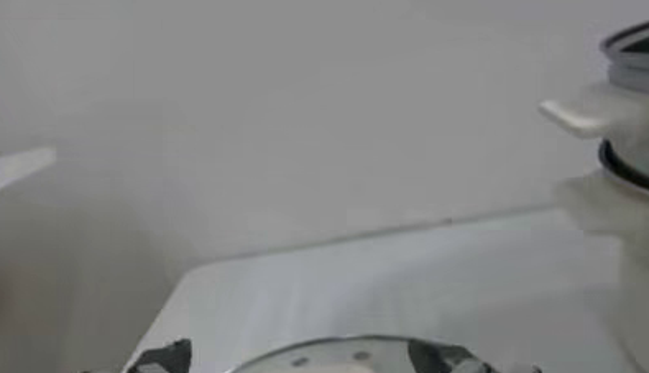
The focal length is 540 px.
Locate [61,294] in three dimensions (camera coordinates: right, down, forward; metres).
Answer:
(-0.392, 0.161, 0.761)

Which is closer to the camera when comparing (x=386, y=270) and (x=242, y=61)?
(x=386, y=270)

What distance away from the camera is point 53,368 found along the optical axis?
797mm

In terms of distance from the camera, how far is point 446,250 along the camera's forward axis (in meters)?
0.631

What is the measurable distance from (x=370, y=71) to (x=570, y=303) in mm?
335

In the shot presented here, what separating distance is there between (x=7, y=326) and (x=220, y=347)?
477mm

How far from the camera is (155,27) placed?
65.5 cm

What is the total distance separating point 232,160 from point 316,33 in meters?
0.187

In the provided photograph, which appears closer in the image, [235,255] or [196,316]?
[196,316]

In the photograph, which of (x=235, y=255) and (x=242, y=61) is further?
(x=235, y=255)

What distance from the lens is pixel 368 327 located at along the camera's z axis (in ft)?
1.645

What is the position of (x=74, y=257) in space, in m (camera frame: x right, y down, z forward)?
(-0.361, 0.102, 0.743)

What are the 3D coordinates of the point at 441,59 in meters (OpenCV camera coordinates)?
(0.133, -0.145, 0.651)

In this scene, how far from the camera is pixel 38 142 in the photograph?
702 mm

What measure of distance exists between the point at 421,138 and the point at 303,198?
0.540ft

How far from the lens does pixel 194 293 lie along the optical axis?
64.4 cm

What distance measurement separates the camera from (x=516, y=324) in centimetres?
46.7

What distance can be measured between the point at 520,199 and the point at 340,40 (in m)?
0.293

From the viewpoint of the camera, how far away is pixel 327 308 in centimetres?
55.3

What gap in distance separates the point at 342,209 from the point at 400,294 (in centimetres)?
18.3

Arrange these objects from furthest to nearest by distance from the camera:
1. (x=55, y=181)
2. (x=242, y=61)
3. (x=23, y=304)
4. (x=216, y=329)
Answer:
(x=23, y=304) → (x=55, y=181) → (x=242, y=61) → (x=216, y=329)

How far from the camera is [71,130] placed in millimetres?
696

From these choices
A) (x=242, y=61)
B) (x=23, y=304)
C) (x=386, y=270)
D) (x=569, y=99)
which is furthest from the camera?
(x=23, y=304)
